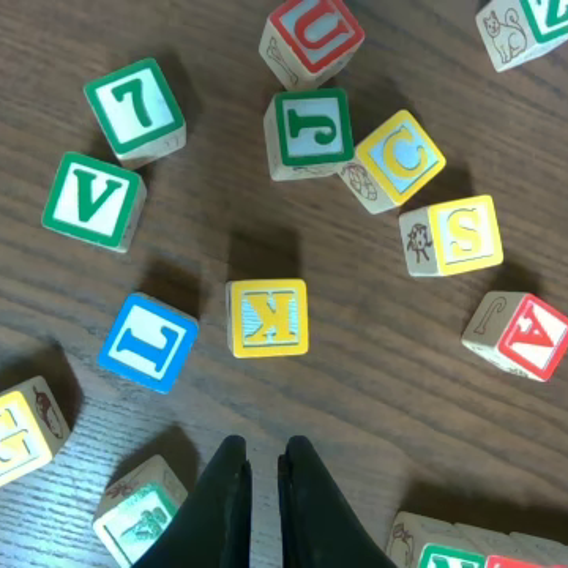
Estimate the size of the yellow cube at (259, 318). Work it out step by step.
Physical size ≈ 3.0 cm
Edges: (231, 320), (307, 316)
Apparent size = √((307 - 231)² + (320 - 316)²) = 76 px
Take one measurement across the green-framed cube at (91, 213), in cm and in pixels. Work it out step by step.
Physical size ≈ 3.0 cm
Edges: (82, 241), (109, 165)
Apparent size = √((109 - 82)² + (241 - 165)²) = 81 px
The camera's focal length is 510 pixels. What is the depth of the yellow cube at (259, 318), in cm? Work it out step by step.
Distance from the camera = focal length × physical size / apparent size = 510 × 3.0 / 76 = 20.1 cm
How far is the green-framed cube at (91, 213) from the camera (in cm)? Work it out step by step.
Distance from the camera = focal length × physical size / apparent size = 510 × 3.0 / 81 = 18.9 cm
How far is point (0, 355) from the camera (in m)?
0.22
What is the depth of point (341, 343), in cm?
23.8
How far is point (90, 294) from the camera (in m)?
0.22
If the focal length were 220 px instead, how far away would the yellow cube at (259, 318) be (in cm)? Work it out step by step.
Distance from the camera = focal length × physical size / apparent size = 220 × 3.0 / 76 = 8.7 cm
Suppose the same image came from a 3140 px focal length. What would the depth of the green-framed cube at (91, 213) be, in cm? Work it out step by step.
Distance from the camera = focal length × physical size / apparent size = 3140 × 3.0 / 81 = 116.3 cm
